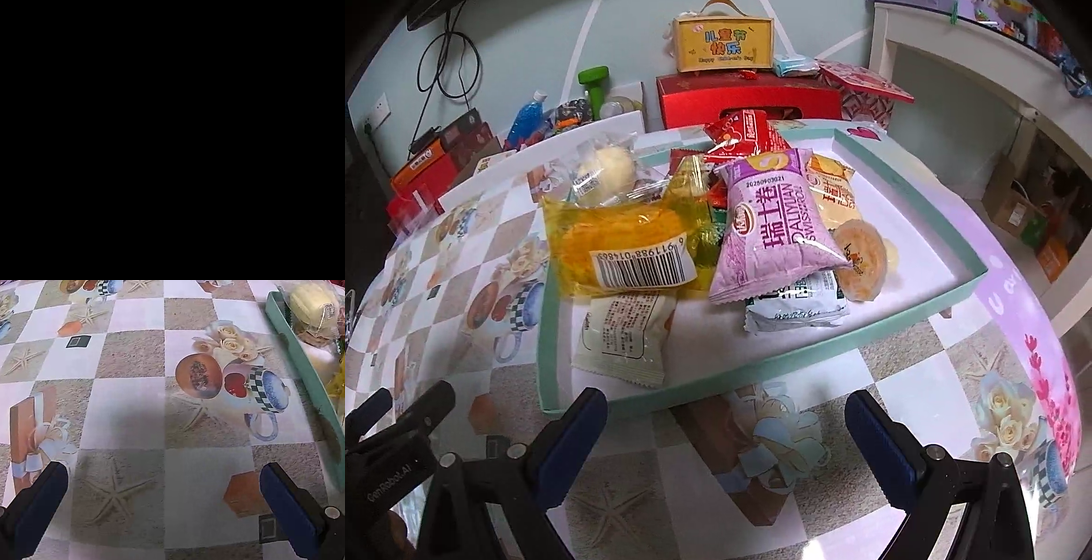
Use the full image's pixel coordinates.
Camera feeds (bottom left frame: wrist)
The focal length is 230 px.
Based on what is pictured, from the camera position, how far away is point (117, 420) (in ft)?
0.555

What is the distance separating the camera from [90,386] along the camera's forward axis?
18.5 cm

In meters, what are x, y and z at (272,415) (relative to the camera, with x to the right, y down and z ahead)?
(0.081, -0.003, 0.172)

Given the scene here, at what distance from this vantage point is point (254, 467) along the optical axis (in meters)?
0.150

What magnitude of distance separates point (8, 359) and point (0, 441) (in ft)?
0.355

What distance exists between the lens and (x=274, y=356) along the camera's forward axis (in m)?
0.208

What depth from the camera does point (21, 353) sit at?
0.687ft

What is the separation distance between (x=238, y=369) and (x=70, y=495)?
6.66 inches

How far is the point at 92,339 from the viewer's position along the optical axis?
0.218m

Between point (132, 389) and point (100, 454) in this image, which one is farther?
point (132, 389)

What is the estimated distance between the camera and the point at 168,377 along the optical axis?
190 mm

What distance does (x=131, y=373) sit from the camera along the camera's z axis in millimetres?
193

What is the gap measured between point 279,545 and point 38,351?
0.920 ft

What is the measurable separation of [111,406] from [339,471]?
18.8cm

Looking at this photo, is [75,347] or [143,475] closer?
[143,475]

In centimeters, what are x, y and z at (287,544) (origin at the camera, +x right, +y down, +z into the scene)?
(7.6, 8.4, 12.2)

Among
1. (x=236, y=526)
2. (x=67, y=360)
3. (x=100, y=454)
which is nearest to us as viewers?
(x=236, y=526)
